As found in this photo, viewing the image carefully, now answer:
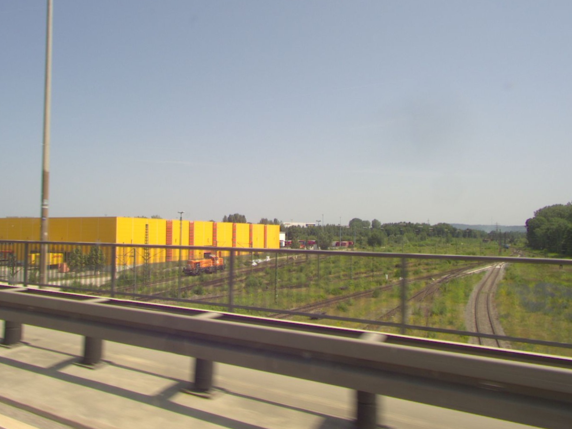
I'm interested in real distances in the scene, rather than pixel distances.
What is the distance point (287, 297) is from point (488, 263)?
2473 inches

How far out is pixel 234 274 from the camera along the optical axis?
257 inches

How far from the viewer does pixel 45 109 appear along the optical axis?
870 centimetres

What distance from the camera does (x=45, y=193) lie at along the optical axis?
8.68m

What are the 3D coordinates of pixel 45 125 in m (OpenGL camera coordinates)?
(-5.14, 1.84, -8.74)

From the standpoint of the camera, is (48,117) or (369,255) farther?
(48,117)

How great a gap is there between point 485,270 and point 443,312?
56554 mm

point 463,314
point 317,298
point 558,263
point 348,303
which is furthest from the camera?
point 317,298

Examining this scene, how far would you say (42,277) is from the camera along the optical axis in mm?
8565

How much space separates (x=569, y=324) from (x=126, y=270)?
59.3 metres

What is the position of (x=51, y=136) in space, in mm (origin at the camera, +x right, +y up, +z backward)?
(-5116, 1646, -8934)

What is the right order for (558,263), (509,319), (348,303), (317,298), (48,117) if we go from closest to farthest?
(558,263) → (48,117) → (509,319) → (348,303) → (317,298)

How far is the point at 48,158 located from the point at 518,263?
28.2ft

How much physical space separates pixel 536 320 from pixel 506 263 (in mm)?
58818

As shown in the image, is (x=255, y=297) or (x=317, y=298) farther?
(x=317, y=298)

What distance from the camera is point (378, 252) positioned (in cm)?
542

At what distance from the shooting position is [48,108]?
8.79 meters

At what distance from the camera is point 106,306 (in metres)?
56.5

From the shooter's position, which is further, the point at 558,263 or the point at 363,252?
the point at 363,252

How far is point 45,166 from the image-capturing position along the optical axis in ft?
28.5

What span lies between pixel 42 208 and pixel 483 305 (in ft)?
231

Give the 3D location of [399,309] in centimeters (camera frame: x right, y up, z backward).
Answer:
(1546, -1270, -6284)

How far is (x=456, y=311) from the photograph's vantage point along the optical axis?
202 ft
